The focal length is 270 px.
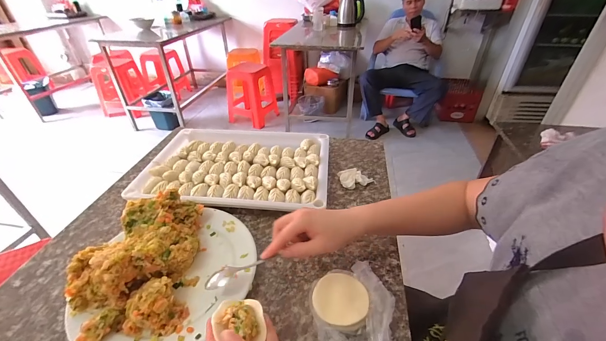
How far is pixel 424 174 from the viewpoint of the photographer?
1.84 m

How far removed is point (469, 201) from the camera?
42.6cm

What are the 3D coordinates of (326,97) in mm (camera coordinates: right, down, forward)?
(202, -620, 2316)

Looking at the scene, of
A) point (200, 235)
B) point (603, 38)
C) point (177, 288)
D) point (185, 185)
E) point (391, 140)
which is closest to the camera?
point (177, 288)

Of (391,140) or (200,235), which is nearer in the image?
(200,235)

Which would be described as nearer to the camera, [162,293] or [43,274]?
[162,293]

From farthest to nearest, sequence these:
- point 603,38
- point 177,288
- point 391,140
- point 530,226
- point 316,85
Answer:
point 316,85 → point 391,140 → point 603,38 → point 177,288 → point 530,226

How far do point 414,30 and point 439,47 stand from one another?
37.3 centimetres

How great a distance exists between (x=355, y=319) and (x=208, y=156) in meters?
0.44

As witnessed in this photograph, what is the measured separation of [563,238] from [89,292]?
1.727ft

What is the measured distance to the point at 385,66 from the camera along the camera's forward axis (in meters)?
2.29

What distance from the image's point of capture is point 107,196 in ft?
1.86

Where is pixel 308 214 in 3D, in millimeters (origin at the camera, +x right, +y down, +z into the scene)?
(8, 60, 375)

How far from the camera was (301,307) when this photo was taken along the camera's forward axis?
0.38m

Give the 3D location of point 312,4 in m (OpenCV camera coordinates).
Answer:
(0.079, -1.437, 2.363)

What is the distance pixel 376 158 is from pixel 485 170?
113.6 centimetres

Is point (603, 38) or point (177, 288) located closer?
point (177, 288)

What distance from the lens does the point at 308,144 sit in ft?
2.09

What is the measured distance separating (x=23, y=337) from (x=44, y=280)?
8.8 centimetres

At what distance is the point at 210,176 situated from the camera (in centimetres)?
54.1

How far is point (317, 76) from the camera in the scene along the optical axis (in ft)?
7.88

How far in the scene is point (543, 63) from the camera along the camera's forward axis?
6.515 feet

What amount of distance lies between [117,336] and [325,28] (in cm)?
219.0
